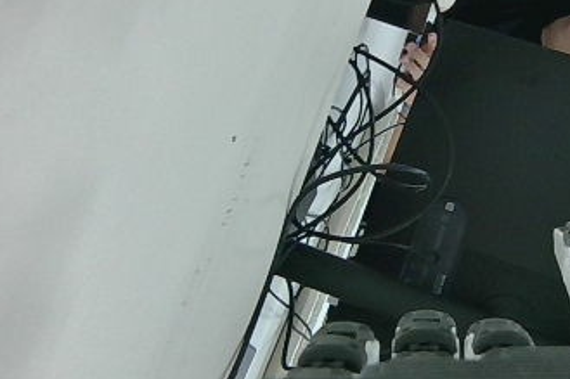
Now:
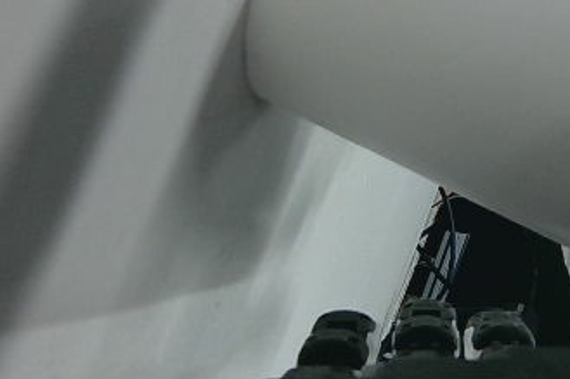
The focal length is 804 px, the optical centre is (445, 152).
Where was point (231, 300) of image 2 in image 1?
out of view
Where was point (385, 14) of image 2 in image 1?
out of view
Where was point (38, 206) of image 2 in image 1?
out of view
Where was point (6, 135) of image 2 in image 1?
out of view
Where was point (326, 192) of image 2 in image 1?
out of view
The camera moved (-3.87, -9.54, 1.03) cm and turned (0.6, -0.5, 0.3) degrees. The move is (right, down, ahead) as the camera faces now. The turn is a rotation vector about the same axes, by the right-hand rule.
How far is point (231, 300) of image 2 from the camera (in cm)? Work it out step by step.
Match in image 1: out of view, so can't triangulate
Estimated depth ~ 22.4 cm
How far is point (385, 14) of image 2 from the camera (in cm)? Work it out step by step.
Match in image 1: out of view, so can't triangulate
Estimated depth ~ 15.7 cm
